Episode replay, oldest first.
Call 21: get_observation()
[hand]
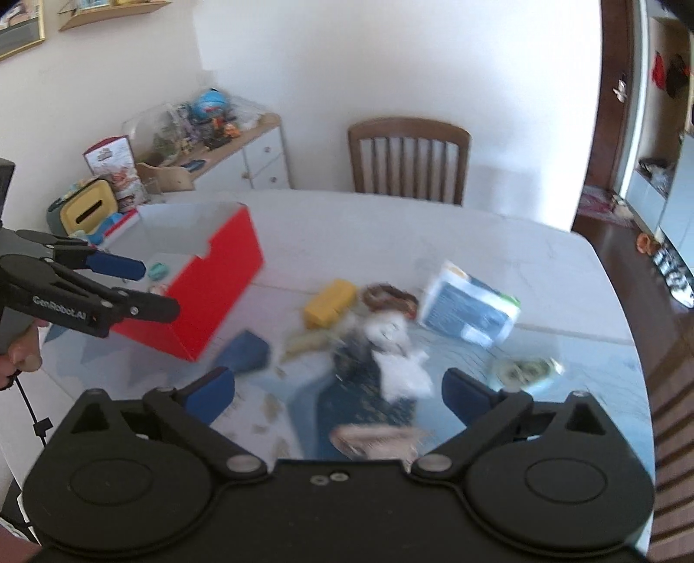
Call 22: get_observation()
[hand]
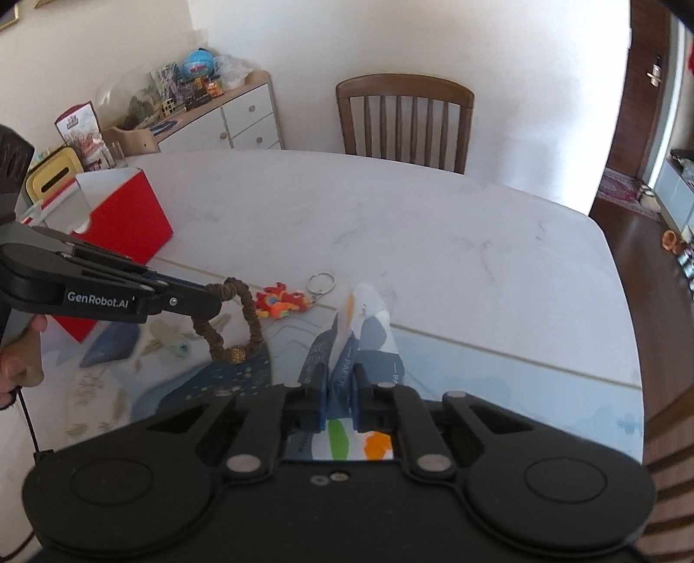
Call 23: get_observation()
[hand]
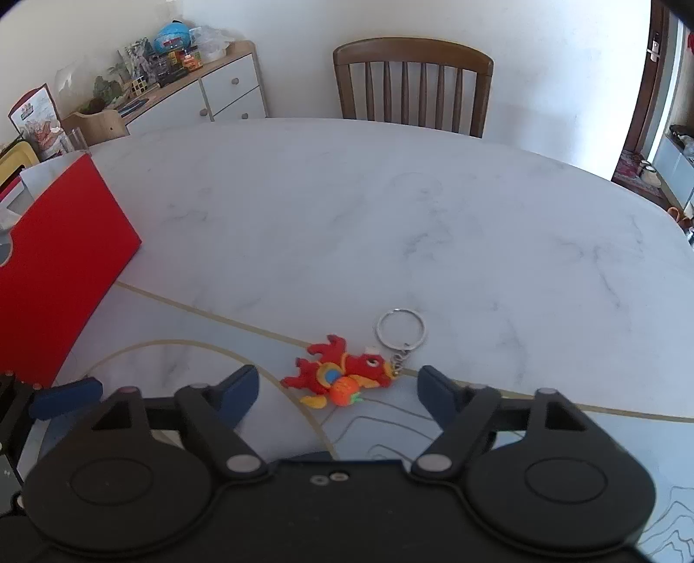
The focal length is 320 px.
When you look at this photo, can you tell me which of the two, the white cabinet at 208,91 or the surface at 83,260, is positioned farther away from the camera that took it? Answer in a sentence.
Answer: Of the two, the white cabinet at 208,91 and the surface at 83,260, the farther is the white cabinet at 208,91.
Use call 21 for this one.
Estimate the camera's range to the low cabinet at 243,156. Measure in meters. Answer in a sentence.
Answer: The distance from the camera to the low cabinet at 243,156 is 1.030 m.
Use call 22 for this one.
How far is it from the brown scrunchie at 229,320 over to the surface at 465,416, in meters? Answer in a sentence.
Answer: A straight line from the brown scrunchie at 229,320 to the surface at 465,416 would be 0.264 m long.
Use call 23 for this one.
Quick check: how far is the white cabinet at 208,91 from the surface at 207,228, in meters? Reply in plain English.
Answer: Straight-line distance, the white cabinet at 208,91 to the surface at 207,228: 0.761 m.
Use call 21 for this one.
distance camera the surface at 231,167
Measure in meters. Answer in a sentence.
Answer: From the look of it, the surface at 231,167 is 0.982 m from the camera.
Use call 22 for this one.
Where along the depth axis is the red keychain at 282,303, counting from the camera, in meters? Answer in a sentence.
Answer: The distance between the camera and the red keychain at 282,303 comes out to 0.292 m.
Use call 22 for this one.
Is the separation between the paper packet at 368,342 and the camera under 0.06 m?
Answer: No
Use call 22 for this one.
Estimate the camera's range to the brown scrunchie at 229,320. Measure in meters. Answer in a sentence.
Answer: Seen from the camera, the brown scrunchie at 229,320 lies at a depth of 0.299 m.
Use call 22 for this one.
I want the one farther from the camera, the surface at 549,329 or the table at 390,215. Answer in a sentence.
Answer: Out of the surface at 549,329 and the table at 390,215, the one further from the camera is the table at 390,215.
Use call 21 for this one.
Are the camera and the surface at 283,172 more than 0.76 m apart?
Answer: Yes
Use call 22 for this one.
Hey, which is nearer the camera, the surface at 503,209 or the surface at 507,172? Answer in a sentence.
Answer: Out of the surface at 503,209 and the surface at 507,172, closest to the camera is the surface at 503,209.
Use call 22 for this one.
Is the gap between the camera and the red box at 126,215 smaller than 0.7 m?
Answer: Yes
